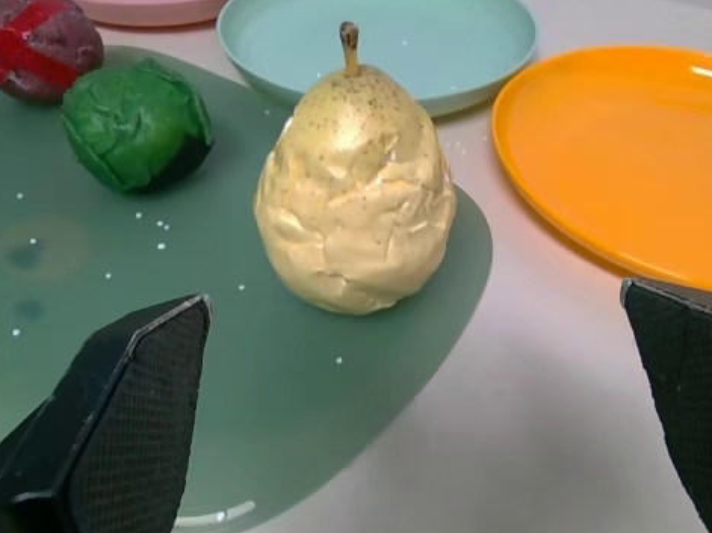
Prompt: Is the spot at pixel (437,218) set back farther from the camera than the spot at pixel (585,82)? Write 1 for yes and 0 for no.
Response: 0

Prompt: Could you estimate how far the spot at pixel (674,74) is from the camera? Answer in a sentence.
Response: The camera sees the spot at pixel (674,74) at a depth of 348 millimetres.

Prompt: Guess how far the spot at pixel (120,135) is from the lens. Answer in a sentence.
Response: The spot at pixel (120,135) has a depth from the camera of 243 millimetres.

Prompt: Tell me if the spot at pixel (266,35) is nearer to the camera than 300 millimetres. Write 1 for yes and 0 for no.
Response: 0

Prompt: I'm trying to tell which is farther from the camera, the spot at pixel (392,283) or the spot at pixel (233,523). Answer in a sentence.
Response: Of the spot at pixel (392,283) and the spot at pixel (233,523), the one farther from the camera is the spot at pixel (392,283).

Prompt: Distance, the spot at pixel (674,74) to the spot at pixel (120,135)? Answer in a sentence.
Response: A straight line from the spot at pixel (674,74) to the spot at pixel (120,135) would be 308 millimetres long.

